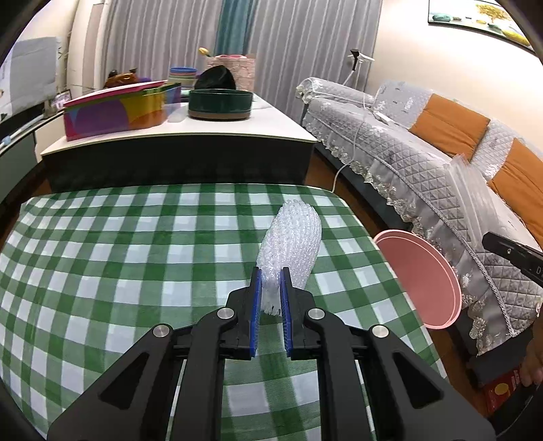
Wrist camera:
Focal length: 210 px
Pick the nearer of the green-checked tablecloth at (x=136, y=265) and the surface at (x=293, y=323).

the surface at (x=293, y=323)

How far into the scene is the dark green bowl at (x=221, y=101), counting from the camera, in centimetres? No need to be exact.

35 centimetres

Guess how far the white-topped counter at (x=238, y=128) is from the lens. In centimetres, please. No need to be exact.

34 centimetres

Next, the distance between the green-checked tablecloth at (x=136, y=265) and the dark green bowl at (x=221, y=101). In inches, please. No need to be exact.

13 inches

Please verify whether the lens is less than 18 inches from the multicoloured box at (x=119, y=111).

yep

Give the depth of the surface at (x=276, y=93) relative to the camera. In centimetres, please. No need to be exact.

191 centimetres

